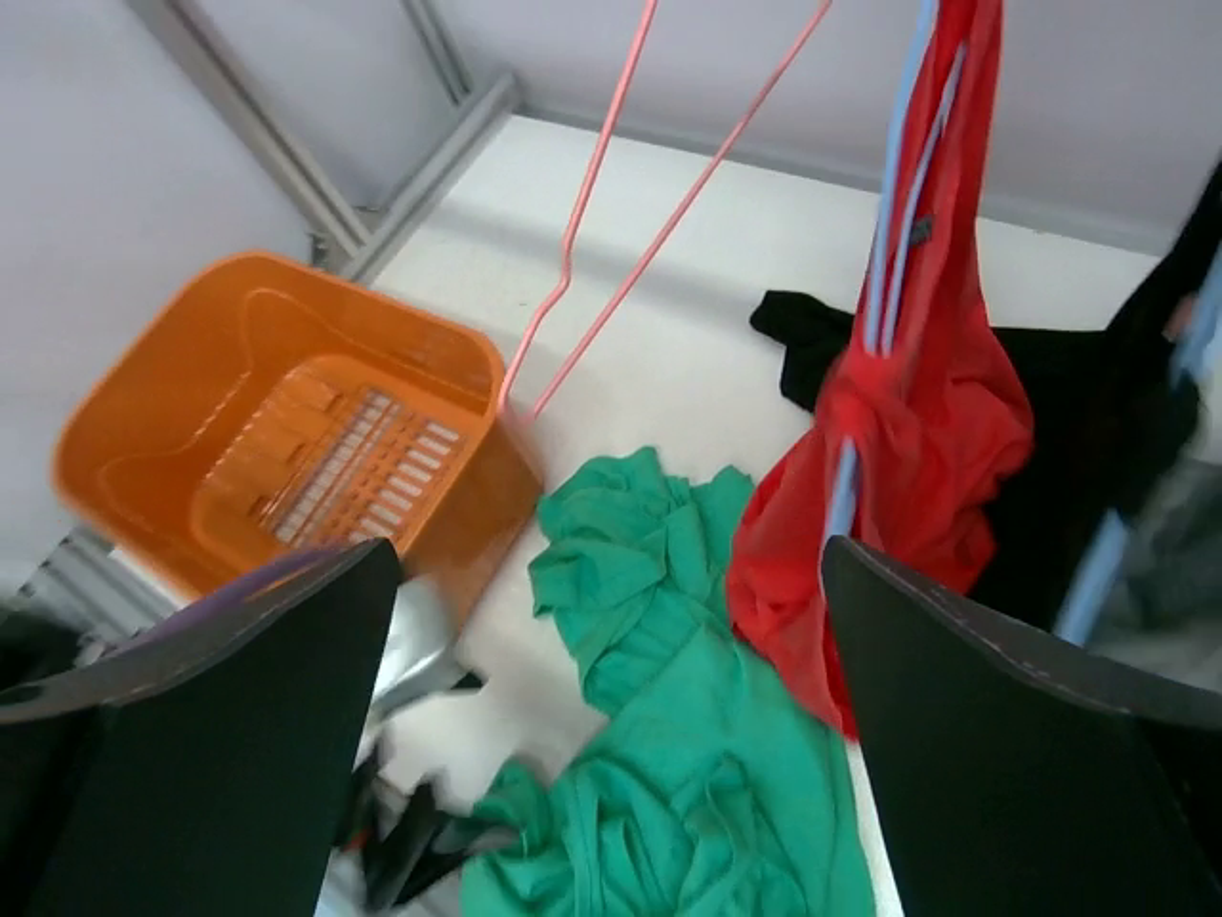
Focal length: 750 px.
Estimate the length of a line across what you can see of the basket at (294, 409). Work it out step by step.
Physical size ≈ 39.4 cm
Edges: (108, 378), (517, 531)
Size in the image = √((517 − 108)² + (531 − 378)²) = 437 px
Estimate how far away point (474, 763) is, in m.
0.591
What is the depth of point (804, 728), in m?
0.502
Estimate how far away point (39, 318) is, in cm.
69.9
